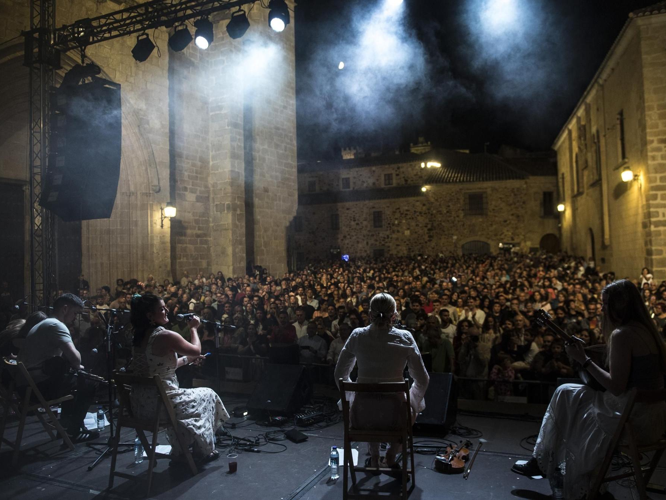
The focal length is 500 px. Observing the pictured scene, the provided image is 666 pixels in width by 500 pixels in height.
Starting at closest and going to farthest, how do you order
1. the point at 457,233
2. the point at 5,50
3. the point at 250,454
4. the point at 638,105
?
the point at 250,454 < the point at 5,50 < the point at 638,105 < the point at 457,233

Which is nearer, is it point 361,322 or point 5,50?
point 361,322

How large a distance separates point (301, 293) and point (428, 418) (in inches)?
248

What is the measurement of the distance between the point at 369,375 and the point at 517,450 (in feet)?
4.93

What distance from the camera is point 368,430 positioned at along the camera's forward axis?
3039mm

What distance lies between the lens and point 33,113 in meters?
8.85

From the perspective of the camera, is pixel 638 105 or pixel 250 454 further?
pixel 638 105

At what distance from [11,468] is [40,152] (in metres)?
6.44

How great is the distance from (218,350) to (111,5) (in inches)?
374

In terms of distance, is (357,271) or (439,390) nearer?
(439,390)

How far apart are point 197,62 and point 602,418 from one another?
1278 cm

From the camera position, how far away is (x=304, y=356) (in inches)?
244

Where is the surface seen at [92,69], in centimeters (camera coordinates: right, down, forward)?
(-364, -273, 768)

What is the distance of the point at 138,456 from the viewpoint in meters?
3.86

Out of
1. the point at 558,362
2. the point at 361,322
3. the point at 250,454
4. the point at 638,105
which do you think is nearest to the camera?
the point at 250,454

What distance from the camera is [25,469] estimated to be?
145 inches

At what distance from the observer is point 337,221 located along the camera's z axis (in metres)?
30.0

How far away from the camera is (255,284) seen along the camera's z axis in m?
11.1

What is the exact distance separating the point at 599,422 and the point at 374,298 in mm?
1438

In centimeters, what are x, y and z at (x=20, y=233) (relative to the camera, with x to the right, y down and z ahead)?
(-623, -33, 1013)

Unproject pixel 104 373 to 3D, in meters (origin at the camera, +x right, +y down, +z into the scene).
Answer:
(-2.81, 1.51, 6.22)

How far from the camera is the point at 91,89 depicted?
738 centimetres

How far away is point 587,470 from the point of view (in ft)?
8.96
